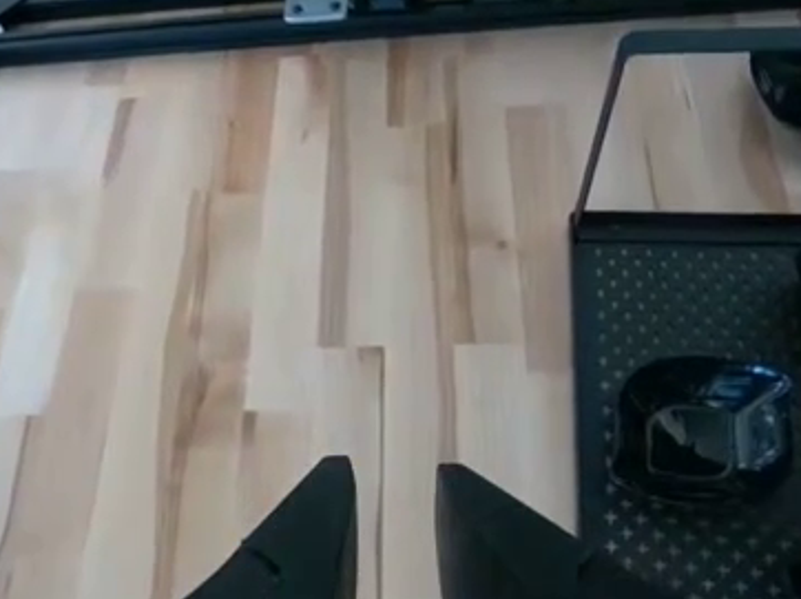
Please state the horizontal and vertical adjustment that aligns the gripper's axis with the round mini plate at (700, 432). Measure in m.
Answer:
right: 0.183 meters; down: 0.107 meters
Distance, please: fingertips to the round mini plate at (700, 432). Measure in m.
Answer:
0.327 meters
